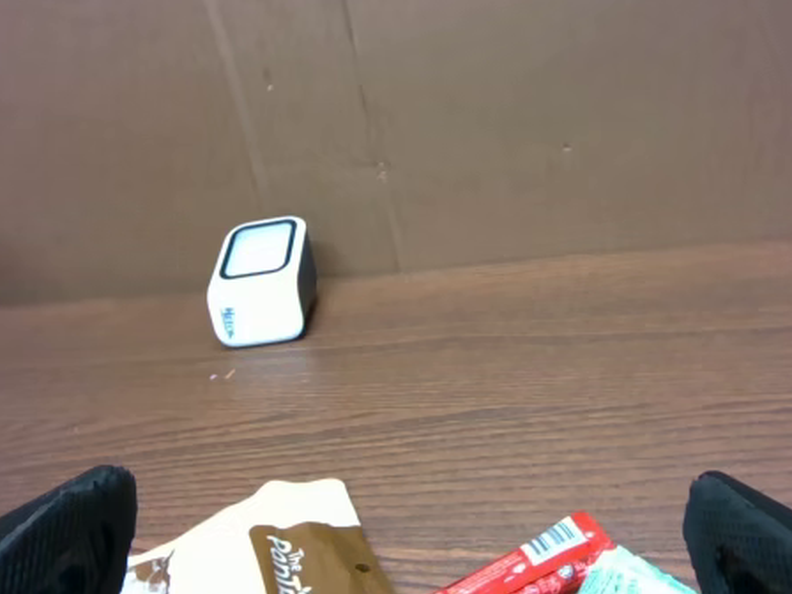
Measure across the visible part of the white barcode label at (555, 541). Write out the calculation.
Physical size ≈ 3.1 cm
Edge pixels: (528, 560), (577, 528)
Size in pixels = √((577 - 528)² + (560 - 528)²) = 59 px
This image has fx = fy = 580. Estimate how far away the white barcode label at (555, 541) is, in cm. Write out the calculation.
Depth = focal length × physical size / size in pixels = 580 × 3.1 / 59 = 30.5 cm
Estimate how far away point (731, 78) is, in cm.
51.3
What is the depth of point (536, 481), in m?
0.34
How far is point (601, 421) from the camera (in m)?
0.38
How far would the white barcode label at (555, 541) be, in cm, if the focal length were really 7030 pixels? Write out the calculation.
Depth = focal length × physical size / size in pixels = 7030 × 3.1 / 59 = 369.4 cm
